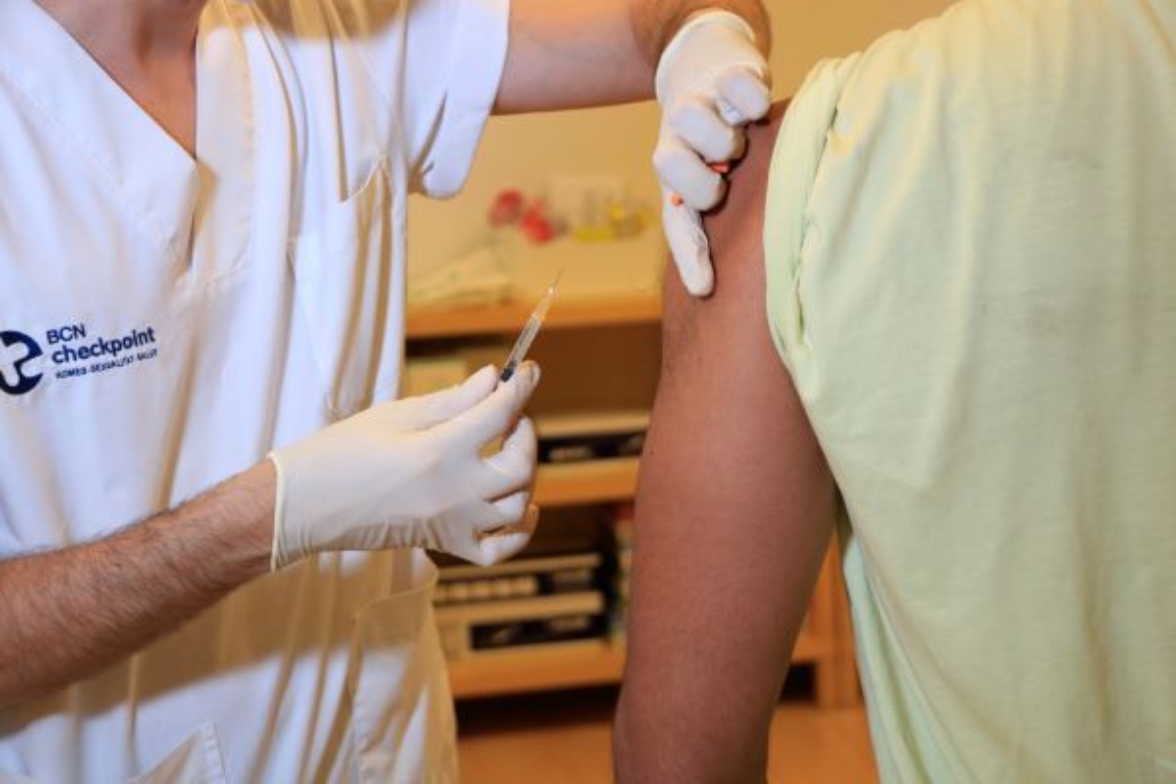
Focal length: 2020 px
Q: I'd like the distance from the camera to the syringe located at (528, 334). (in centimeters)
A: The syringe located at (528, 334) sits about 111.7 centimeters away.
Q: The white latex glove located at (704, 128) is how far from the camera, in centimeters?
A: I'd say 104.1 centimeters.
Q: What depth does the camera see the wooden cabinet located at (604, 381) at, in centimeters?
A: Looks like 220.6 centimeters.
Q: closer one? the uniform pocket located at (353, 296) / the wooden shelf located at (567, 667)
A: The uniform pocket, I think.
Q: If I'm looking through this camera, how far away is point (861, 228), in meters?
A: The depth is 0.921 meters.
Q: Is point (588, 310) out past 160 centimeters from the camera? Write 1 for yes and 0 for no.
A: 1
